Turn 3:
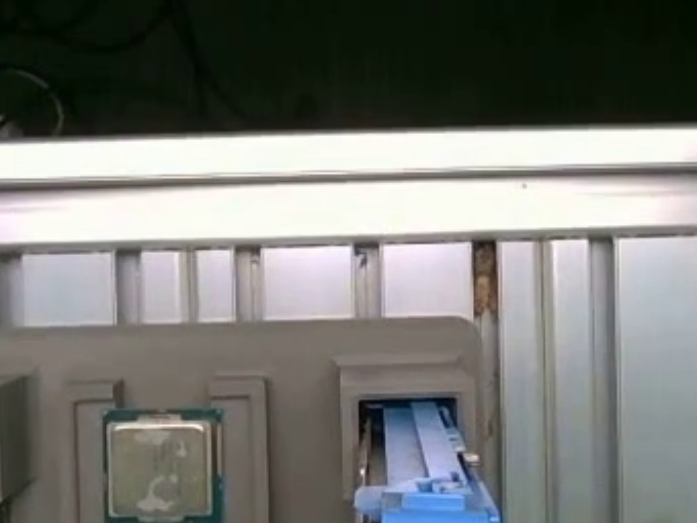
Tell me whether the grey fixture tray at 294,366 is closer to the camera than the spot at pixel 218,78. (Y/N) Y.
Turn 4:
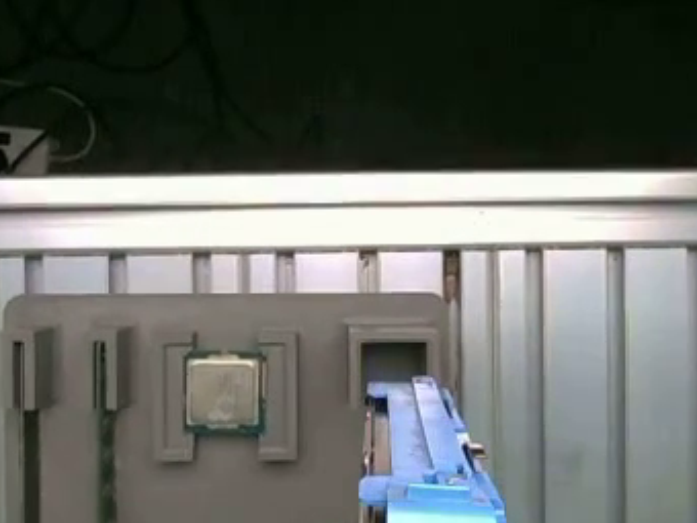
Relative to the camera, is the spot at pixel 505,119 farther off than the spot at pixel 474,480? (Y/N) Y.
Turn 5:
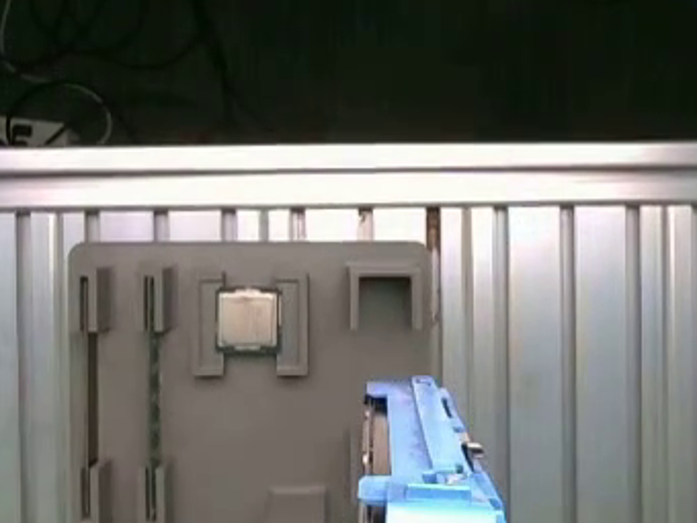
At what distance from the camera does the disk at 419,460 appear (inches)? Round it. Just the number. 7
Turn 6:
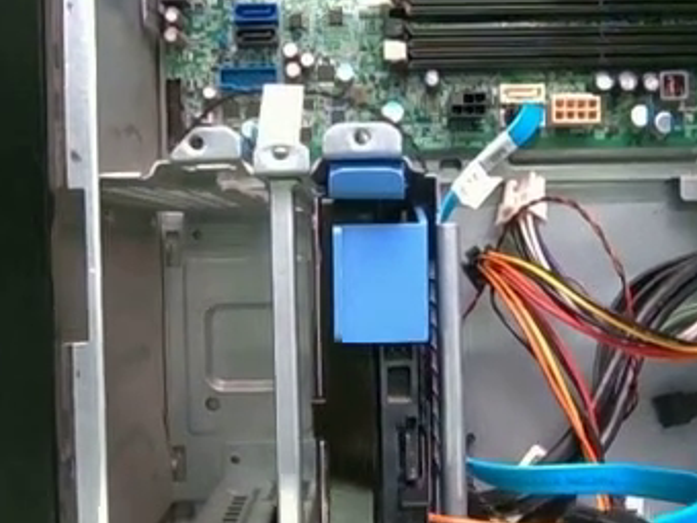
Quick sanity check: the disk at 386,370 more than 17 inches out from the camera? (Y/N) N.
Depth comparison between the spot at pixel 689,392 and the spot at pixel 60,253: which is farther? spot at pixel 689,392
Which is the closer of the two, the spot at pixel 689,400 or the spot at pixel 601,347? spot at pixel 601,347
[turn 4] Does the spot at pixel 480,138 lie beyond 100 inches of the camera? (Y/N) N.
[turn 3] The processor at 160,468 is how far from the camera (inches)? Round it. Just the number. 10
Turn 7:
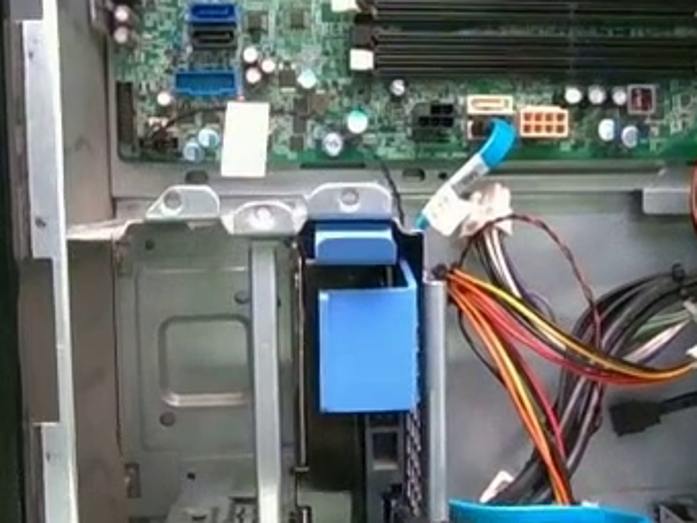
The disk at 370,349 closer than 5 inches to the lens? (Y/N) N.
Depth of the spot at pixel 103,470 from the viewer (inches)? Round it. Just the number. 11
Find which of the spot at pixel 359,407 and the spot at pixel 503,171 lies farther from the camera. spot at pixel 503,171
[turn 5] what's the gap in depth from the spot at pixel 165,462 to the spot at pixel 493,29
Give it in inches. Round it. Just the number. 33
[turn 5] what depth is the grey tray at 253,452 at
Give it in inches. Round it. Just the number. 18
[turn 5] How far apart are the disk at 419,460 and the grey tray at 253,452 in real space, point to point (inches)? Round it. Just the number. 12
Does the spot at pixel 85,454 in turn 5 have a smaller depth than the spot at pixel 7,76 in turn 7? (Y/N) N.
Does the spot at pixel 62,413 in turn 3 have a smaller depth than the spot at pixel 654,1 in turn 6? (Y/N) Y.
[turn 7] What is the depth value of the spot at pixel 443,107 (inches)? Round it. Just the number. 12
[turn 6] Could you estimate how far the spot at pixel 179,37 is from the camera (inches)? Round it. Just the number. 12
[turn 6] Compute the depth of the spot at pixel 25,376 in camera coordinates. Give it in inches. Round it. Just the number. 6
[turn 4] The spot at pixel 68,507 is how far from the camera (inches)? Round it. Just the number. 15
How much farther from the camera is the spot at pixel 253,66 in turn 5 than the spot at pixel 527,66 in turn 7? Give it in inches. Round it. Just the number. 40
